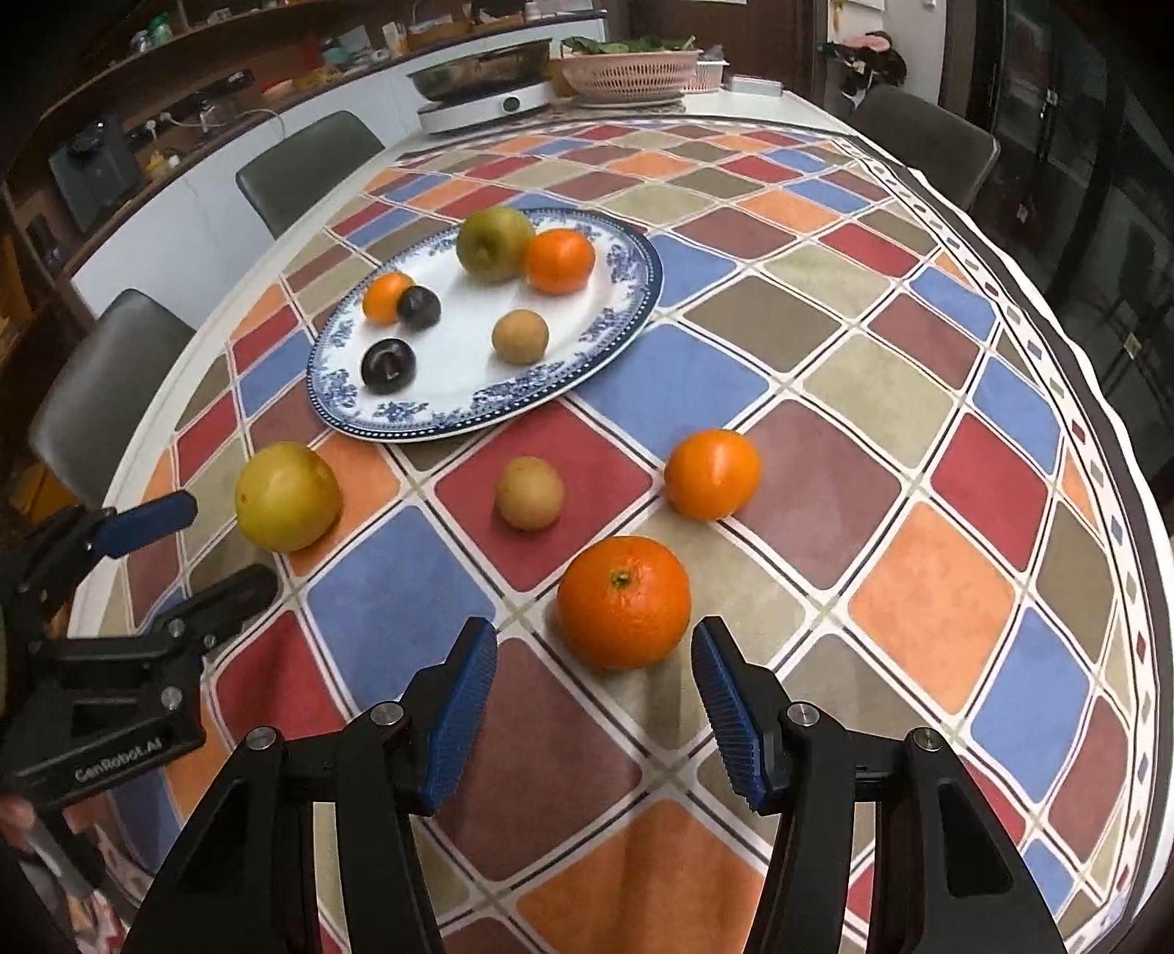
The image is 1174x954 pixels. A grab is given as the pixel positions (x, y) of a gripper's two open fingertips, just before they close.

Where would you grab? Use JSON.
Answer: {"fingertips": [[258, 579], [348, 451]]}

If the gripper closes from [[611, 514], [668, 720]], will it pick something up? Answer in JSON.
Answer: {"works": true}

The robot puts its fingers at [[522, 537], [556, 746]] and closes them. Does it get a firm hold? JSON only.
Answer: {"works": false, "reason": "slips"}

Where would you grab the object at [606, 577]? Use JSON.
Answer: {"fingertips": [[532, 632], [721, 594]]}

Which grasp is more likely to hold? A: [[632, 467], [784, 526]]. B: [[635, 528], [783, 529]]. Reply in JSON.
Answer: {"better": "A", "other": "slips"}

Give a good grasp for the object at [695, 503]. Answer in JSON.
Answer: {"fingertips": [[637, 476], [781, 506]]}

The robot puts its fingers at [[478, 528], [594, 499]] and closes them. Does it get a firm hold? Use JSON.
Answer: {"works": true}

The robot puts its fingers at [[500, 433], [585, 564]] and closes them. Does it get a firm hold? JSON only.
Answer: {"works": false, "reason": "blocked"}

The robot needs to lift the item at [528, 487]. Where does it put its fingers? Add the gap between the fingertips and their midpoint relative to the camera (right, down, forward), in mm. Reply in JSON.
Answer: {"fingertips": [[478, 534], [590, 480]], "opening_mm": 46, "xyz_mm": [-22, 0, 166]}

